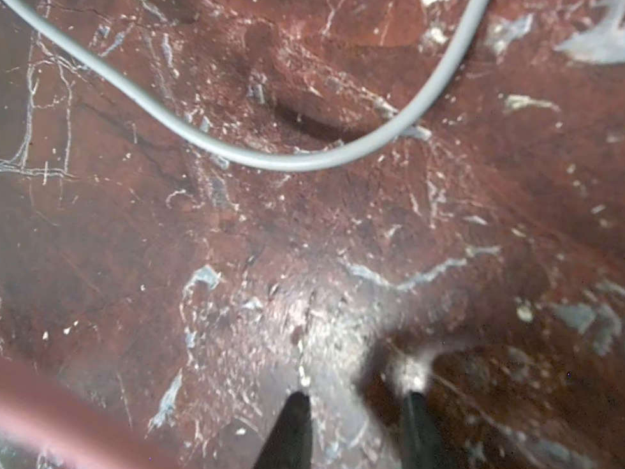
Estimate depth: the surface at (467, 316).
Estimated at 9.7 cm.
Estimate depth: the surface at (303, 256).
Estimated at 11.9 cm.
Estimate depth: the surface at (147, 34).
Estimated at 14.8 cm.
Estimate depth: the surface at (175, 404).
Estimated at 15.1 cm.
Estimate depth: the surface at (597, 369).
Estimated at 8.4 cm.
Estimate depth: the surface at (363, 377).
Estimated at 11.2 cm.
